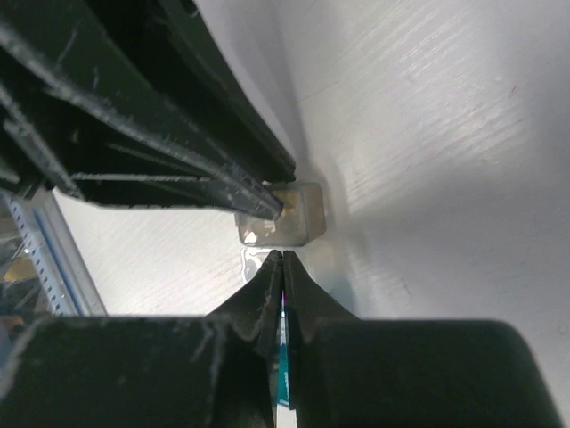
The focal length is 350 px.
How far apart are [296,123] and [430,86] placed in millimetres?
61

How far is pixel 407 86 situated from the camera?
0.135 metres

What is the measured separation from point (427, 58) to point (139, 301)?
0.262 m

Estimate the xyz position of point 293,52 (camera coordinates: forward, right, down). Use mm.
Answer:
(159, 3, -75)

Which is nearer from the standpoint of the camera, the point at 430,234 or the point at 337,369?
the point at 337,369

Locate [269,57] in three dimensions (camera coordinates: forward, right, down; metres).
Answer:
(0.166, -0.008, -0.076)

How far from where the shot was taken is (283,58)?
0.162m

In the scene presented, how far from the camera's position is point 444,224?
0.138 m

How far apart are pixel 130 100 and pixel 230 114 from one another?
45 millimetres

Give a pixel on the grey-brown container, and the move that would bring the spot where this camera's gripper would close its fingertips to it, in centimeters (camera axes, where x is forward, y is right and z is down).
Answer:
(289, 214), offset (0.7, 0.3, -1.9)

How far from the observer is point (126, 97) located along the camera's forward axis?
3.62 inches

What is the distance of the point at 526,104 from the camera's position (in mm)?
116

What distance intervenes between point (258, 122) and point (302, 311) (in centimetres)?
8.3

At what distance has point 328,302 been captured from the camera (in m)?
0.089

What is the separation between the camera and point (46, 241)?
0.361 meters

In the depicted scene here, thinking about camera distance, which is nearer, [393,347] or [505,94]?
[393,347]

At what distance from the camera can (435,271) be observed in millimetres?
144
